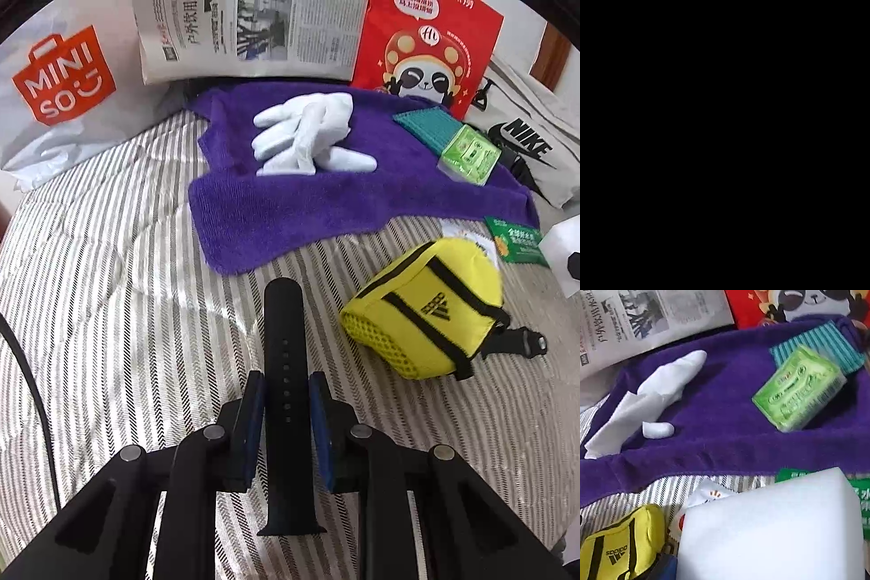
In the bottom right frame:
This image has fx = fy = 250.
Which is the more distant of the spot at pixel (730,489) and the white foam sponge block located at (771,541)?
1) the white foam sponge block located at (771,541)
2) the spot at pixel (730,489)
2
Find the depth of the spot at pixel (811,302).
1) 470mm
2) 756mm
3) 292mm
3
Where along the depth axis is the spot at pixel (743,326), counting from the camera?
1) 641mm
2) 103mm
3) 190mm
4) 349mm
4
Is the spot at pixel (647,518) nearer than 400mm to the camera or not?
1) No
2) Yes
2
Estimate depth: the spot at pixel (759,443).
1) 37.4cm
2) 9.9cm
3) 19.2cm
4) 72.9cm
3
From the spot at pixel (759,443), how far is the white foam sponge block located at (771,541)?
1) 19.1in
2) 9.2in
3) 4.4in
3
